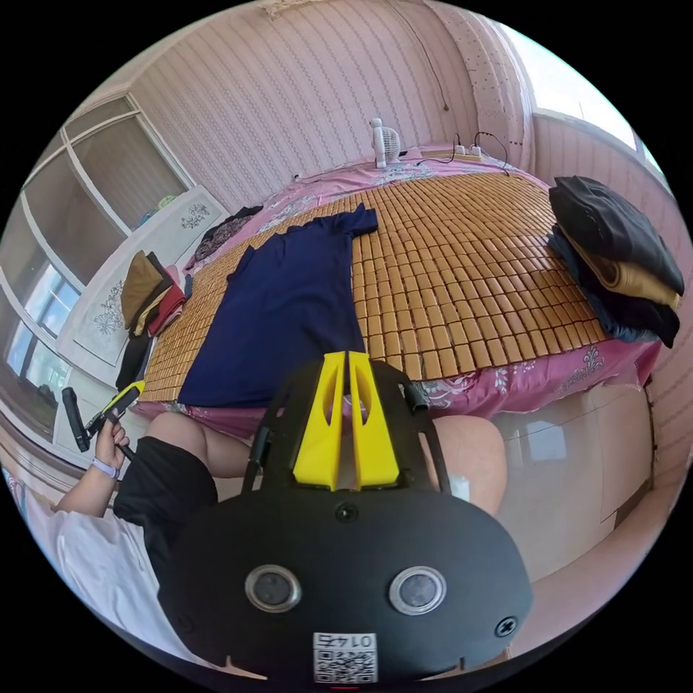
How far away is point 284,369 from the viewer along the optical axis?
0.381 m

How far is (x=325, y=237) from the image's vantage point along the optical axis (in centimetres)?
61.3

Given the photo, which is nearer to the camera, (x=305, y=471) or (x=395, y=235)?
(x=305, y=471)

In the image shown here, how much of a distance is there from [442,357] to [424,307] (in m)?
0.108

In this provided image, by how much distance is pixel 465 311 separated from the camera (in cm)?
31.2

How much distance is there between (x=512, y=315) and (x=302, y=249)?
626 mm

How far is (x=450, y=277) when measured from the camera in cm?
35.8

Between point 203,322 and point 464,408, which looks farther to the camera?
point 203,322

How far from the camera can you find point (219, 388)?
1.397 feet

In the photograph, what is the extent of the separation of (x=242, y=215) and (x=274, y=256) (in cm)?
126.0

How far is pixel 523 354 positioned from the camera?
0.240 metres

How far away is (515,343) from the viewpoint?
0.253 meters

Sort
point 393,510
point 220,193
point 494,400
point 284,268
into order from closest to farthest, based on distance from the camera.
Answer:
point 393,510, point 494,400, point 284,268, point 220,193

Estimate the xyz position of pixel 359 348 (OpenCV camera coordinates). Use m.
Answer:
(0.021, -0.007, 0.343)

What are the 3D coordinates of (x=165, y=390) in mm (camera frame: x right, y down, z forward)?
(-633, 133, 533)

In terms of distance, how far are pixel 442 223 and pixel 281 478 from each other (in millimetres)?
636

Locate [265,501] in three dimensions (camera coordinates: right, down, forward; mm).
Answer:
(-23, 42, 45)

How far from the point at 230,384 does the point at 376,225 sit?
22.70 inches

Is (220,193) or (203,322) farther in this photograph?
(220,193)

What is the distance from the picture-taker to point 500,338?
0.879 ft

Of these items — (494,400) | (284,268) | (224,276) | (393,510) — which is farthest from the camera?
(224,276)

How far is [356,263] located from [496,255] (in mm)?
329

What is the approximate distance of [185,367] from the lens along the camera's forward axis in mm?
538
